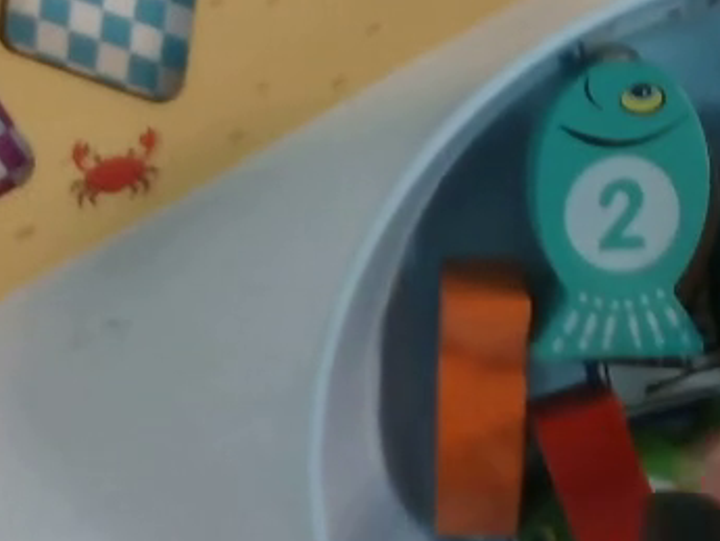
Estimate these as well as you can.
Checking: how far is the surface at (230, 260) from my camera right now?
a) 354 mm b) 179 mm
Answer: b) 179 mm
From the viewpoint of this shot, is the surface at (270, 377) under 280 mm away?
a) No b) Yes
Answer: b) Yes
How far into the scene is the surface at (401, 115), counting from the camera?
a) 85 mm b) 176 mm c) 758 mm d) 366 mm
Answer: b) 176 mm
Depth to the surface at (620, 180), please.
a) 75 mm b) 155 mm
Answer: b) 155 mm
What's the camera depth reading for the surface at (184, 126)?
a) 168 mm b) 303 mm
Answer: a) 168 mm
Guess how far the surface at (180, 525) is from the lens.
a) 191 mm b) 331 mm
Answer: a) 191 mm
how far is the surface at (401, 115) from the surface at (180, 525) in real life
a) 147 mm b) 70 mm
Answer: b) 70 mm
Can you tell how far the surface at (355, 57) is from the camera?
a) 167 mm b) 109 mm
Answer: a) 167 mm
